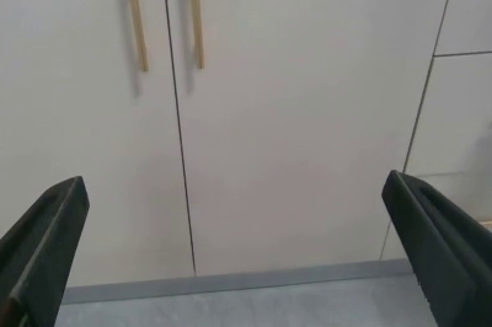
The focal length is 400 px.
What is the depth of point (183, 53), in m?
0.60
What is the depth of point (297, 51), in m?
0.61
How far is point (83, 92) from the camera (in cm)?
61.8
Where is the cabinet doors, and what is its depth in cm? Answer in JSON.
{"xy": [295, 114], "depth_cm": 67.4}
